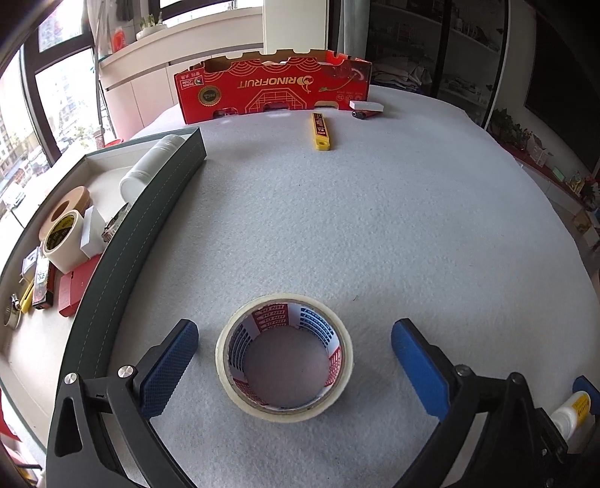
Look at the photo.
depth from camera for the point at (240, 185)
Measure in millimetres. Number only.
185
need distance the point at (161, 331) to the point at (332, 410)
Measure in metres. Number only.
0.100
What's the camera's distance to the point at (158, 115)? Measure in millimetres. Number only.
1034
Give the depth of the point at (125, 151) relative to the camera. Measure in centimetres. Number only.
20.1
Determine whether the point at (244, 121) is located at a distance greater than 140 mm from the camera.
yes
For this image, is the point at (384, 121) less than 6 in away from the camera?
no
